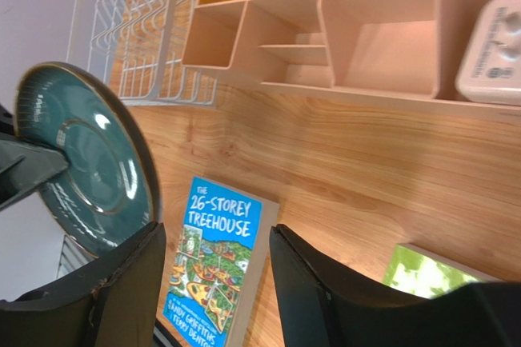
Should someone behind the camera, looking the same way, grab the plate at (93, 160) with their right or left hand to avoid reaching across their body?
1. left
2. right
1.
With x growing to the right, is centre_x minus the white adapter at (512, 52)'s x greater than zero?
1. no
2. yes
1.
